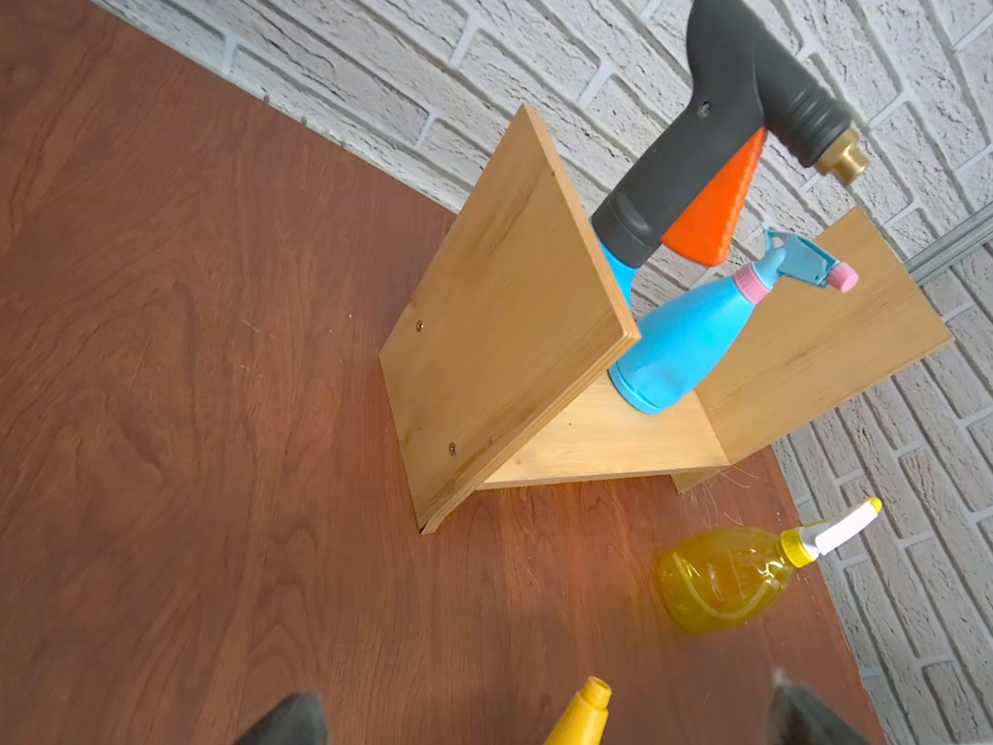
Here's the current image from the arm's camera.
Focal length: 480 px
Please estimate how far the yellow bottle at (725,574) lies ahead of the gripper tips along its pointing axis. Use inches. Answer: 11.1
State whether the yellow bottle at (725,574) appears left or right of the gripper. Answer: right
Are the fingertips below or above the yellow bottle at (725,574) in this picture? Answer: below
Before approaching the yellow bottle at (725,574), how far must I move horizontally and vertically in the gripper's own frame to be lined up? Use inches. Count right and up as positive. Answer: (6.4, -8.8)
